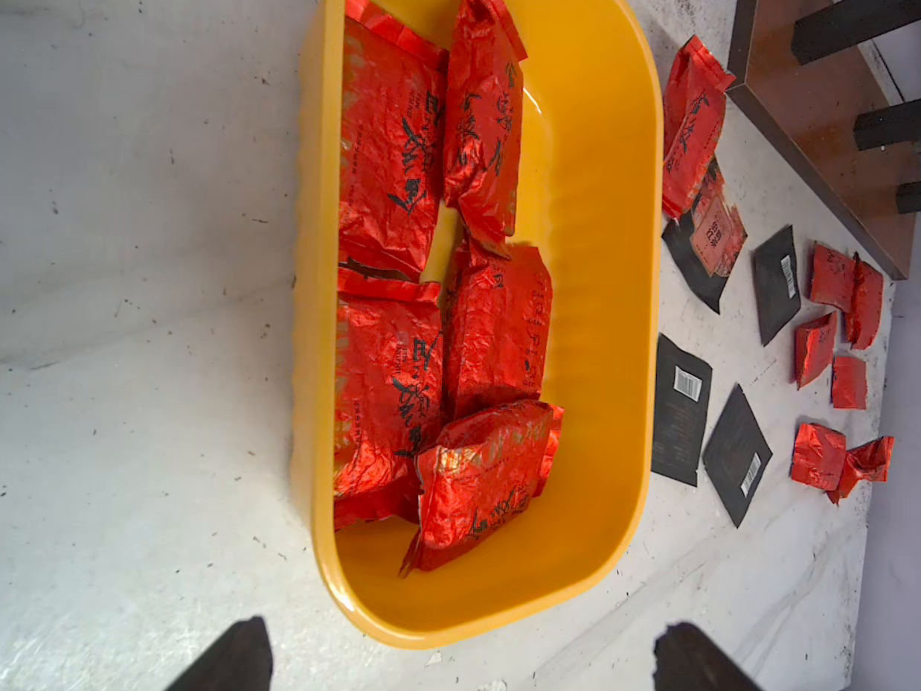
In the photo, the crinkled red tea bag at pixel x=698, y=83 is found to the right of the gripper.
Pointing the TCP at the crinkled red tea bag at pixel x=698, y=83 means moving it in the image up.
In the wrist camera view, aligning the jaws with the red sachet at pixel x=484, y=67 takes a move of 0.6 centimetres to the right and 9.7 centimetres up.
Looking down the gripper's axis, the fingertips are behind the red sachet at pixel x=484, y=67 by 16.7 centimetres.
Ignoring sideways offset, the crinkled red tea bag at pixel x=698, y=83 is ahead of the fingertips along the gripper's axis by 28.6 centimetres.
